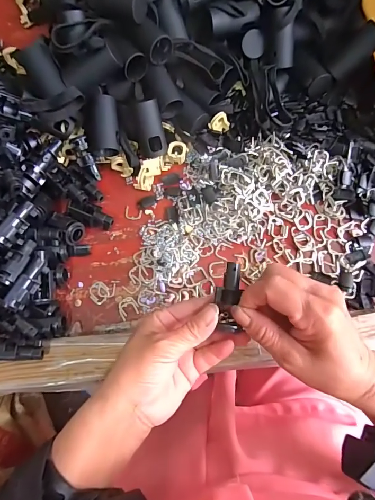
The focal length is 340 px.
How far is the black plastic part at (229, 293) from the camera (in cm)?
26.4
